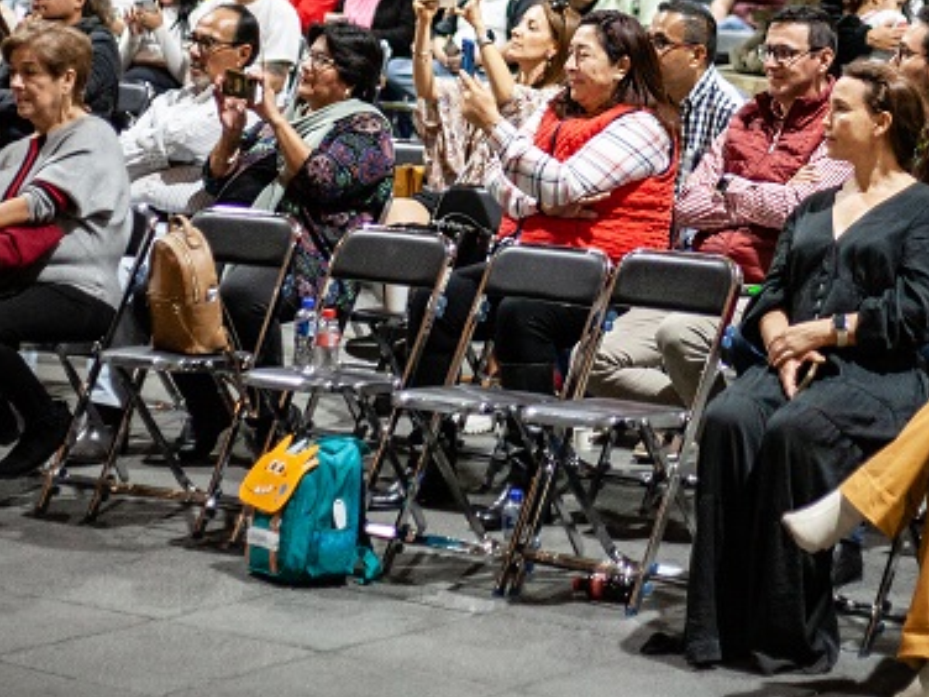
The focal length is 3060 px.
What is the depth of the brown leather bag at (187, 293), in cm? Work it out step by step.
Edge pixels: (179, 216), (191, 354)
Real span: about 34.9 cm
Span in the image = sqrt((191 - 179)^2 + (354 - 216)^2) = 139 px
Distance from the camera = focal length * real span / span in the image = 3060 * 34.9 / 139 = 768.3 cm
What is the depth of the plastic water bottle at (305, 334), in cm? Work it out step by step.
Edge pixels: (307, 299), (300, 369)
Real span: about 18.0 cm
Span in the image = sqrt((307 - 300)^2 + (369 - 299)^2) = 70 px
Distance from the camera = focal length * real span / span in the image = 3060 * 18.0 / 70 = 786.9 cm
